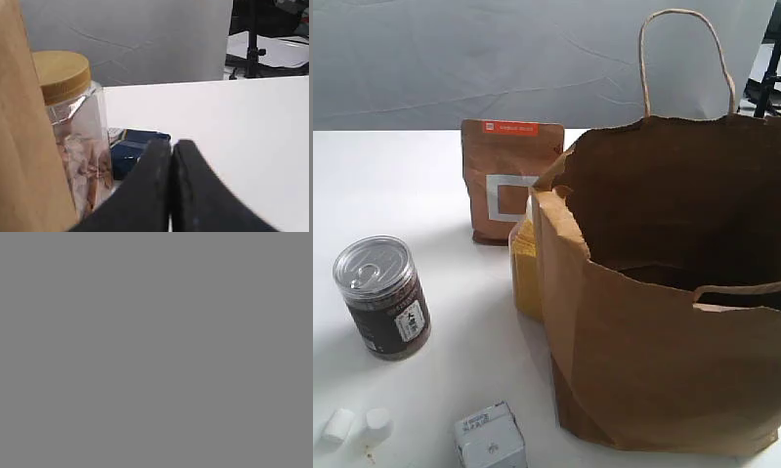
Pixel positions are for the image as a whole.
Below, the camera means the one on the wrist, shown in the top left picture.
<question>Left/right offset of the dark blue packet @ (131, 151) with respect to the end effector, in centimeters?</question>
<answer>About 3.7 cm left.</answer>
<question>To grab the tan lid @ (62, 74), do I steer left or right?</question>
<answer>I'm going with left.</answer>
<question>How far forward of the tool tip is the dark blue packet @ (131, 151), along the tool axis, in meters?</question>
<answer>0.307 m forward.</answer>
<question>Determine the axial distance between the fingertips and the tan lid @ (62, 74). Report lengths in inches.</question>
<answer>9.0 in or so.</answer>
